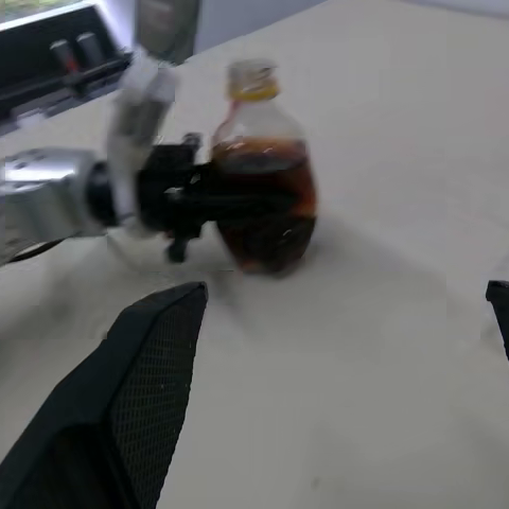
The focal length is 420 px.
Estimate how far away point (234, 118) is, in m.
0.270
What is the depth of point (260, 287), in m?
0.329
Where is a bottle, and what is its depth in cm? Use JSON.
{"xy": [260, 151], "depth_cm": 26.7}
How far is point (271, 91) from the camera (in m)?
0.266
